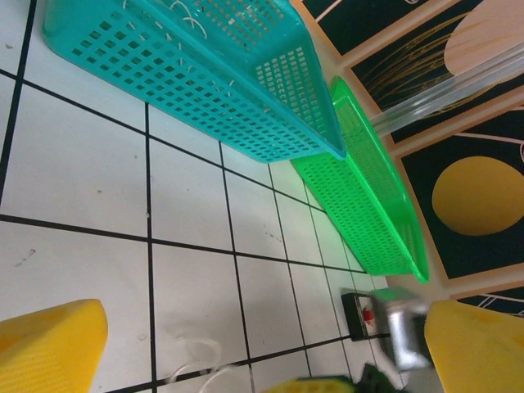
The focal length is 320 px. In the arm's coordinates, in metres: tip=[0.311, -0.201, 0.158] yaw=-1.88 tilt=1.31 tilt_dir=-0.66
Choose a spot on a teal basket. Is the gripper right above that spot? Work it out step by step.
Teal basket: at (230, 65)
Going straight down, the gripper lands at: (34, 376)
Offset right in the image ≈ 0.007 m
Offset up in the image ≈ 0.191 m
Image right, in the arm's axes = (cos(yaw), sin(yaw)) = (cos(-1.88), sin(-1.88)) = (-0.304, -0.953)
Image up, in the arm's axes = (-sin(yaw), cos(yaw)) = (0.953, -0.304)
Move = offset right · image right + offset up · image up = 0.007 · (-0.304, -0.953) + 0.191 · (0.953, -0.304) = (0.180, -0.065) m
Target = tip + move = (0.311, -0.201) + (0.180, -0.065) = (0.491, -0.266) m
Length of the move = √(0.180² + (-0.065)²) = 0.191 m
Lined up (within 0.02 m)? 0.191 ≥ 0.02, so no
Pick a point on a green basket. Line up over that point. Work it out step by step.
Green basket: at (361, 191)
Going straight down, the gripper lands at: (34, 376)
Offset right in the image ≈ 0.312 m
Offset up in the image ≈ 0.283 m
Image right, in the arm's axes = (cos(yaw), sin(yaw)) = (cos(-1.88), sin(-1.88)) = (-0.304, -0.953)
Image up, in the arm's axes = (-sin(yaw), cos(yaw)) = (0.953, -0.304)
Move = offset right · image right + offset up · image up = 0.312 · (-0.304, -0.953) + 0.283 · (0.953, -0.304) = (0.175, -0.383) m
Target = tip + move = (0.311, -0.201) + (0.175, -0.383) = (0.486, -0.584) m
Length of the move = √(0.175² + (-0.383)²) = 0.421 m
Lined up before moving (within 0.02 m)? 0.421 ≥ 0.02, so no
